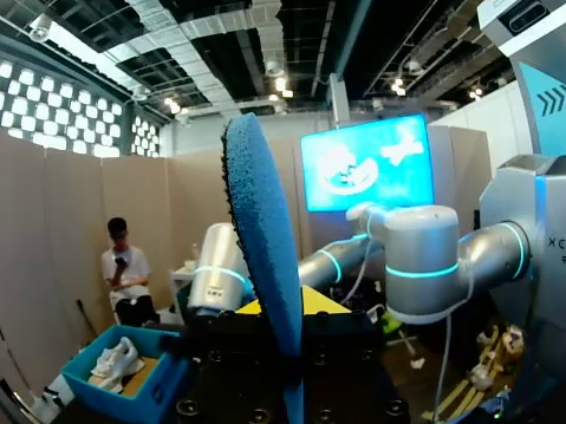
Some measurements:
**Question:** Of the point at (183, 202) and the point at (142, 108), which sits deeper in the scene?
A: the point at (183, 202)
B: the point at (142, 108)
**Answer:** B

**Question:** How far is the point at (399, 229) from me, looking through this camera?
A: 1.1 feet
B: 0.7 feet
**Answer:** A

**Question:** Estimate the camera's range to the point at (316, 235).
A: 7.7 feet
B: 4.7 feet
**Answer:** A

